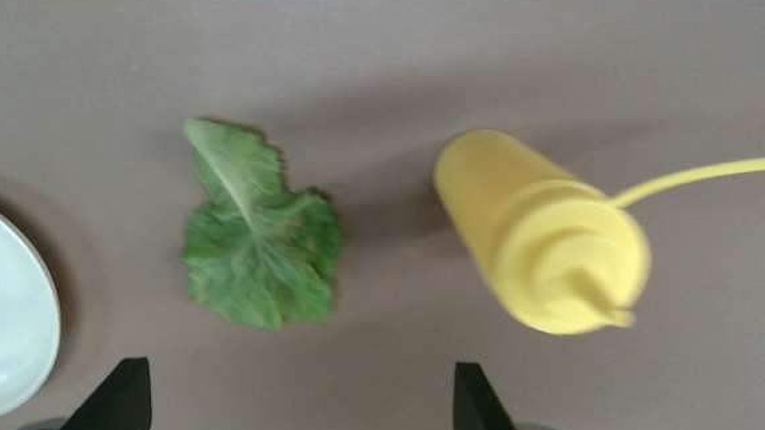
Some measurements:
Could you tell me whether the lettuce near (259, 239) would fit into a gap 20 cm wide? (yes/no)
Yes
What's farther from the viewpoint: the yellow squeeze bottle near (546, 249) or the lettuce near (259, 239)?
The lettuce
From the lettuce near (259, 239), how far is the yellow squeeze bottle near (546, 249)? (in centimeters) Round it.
Around 21 cm
